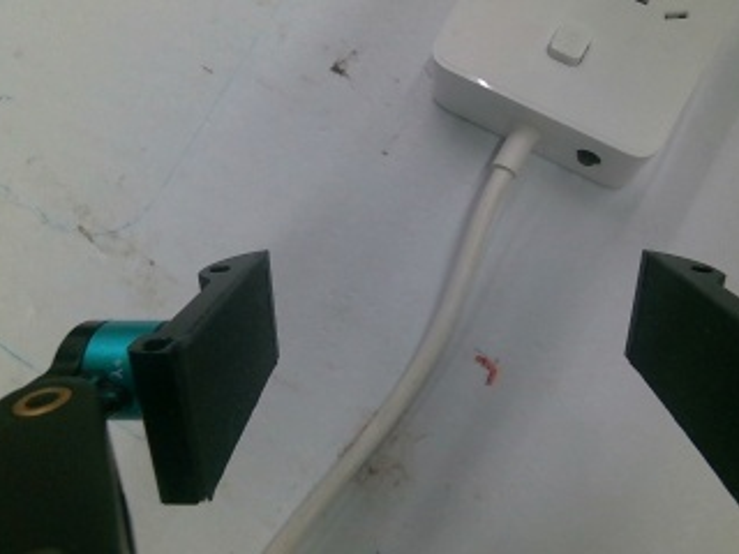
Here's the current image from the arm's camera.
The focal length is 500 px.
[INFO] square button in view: Yes
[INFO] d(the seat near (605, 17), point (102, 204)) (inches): No seat in this image
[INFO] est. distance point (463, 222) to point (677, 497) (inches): 4.8
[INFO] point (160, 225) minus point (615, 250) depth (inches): 1.3
